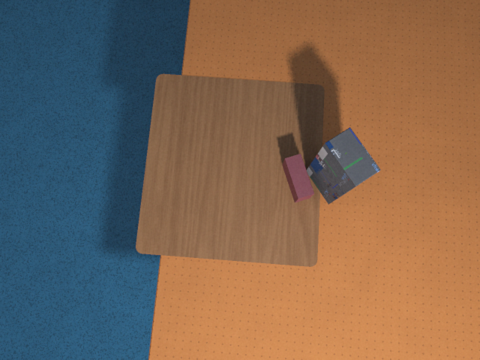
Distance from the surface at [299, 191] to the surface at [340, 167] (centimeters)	12.8 cm
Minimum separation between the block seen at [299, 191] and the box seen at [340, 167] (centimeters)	0.8 cm
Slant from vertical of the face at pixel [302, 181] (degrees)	90 deg
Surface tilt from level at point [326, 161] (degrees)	90 deg
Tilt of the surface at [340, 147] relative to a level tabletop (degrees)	0 deg
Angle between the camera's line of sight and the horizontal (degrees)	79 deg
